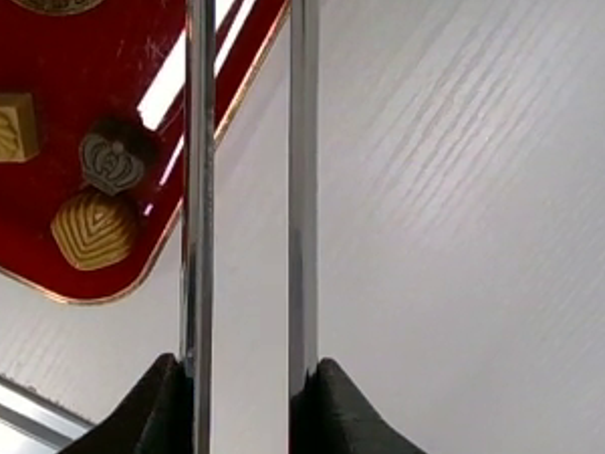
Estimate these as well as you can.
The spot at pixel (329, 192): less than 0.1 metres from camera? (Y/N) N
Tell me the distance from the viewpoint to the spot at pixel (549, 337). 0.321 metres.
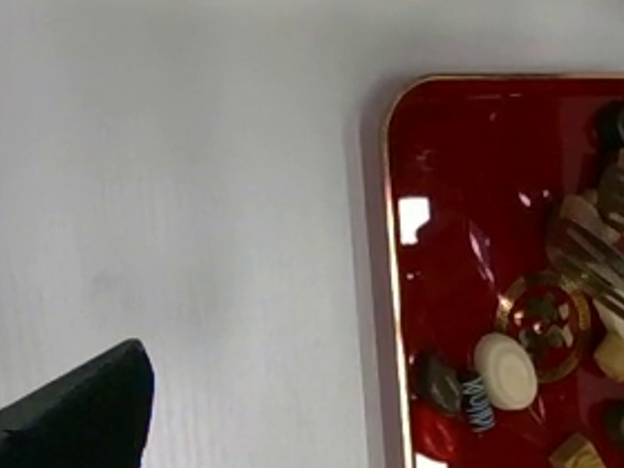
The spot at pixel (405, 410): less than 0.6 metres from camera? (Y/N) Y
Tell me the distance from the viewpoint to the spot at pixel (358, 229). 0.392 metres.
